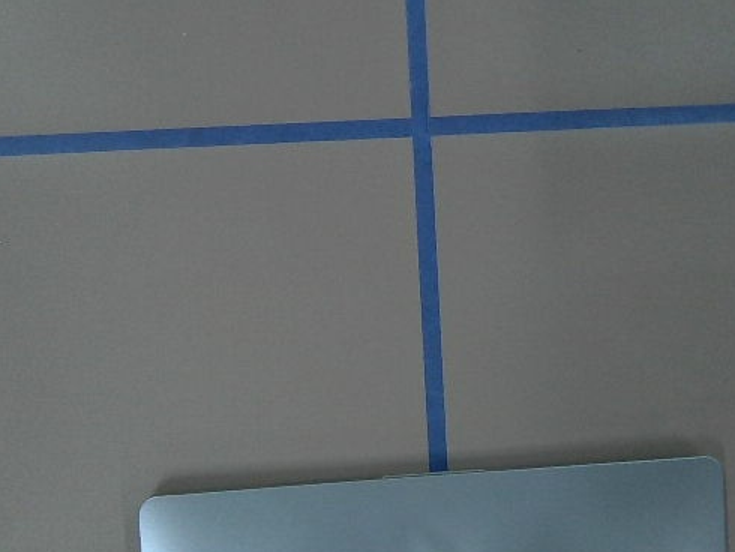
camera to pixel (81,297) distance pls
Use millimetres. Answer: about 360 mm
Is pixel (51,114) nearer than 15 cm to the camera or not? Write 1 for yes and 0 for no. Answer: 0
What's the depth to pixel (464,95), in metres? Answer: about 0.375 m
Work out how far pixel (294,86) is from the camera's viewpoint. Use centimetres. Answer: about 36.9 cm
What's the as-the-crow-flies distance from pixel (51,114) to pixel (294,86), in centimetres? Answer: about 12.7 cm
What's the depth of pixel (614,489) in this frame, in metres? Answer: about 0.366 m
